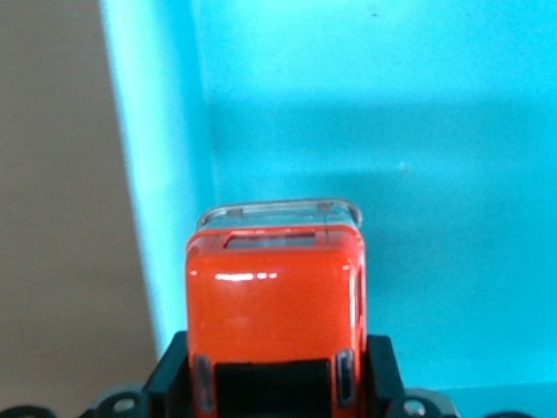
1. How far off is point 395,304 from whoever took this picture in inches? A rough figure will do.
12
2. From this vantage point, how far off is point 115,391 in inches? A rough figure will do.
5
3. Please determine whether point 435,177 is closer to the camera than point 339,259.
no
